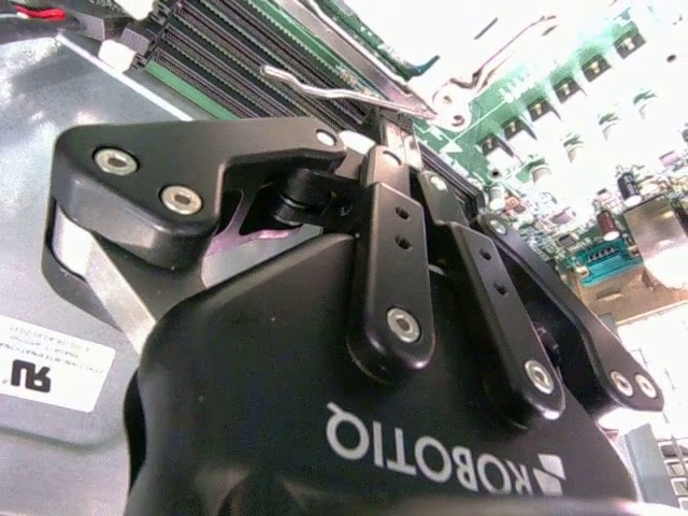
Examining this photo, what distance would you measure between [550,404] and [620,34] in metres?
0.123

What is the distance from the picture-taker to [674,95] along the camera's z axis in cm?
14.3

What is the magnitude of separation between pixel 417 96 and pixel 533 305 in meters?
0.084

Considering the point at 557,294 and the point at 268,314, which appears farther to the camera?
the point at 557,294

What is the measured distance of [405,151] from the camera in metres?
0.126

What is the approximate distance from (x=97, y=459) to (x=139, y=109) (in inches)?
4.44

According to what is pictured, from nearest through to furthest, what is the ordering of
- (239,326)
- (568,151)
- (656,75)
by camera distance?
1. (239,326)
2. (656,75)
3. (568,151)

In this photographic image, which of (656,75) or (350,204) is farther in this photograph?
(656,75)

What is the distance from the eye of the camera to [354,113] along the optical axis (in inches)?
6.24

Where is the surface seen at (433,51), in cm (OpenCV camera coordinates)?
(2.8, -6.4, 13.3)

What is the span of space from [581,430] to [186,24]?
15.4 centimetres

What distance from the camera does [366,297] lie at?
6.6 centimetres

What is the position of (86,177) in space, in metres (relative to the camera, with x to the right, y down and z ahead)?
(-0.038, -0.012, 0.063)

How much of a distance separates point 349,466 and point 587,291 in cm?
20.0

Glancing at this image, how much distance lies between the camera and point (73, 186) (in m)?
0.063

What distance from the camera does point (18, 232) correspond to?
109 millimetres

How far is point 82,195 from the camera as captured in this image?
2.50 inches

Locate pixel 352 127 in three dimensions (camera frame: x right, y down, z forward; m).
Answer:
(0.003, -0.049, 0.163)

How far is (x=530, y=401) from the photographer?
6.4 cm

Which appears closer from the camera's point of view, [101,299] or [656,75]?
[101,299]

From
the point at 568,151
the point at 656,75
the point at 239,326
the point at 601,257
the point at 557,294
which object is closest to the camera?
the point at 239,326

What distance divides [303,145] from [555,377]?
6.8cm

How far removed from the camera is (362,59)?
5.57 inches
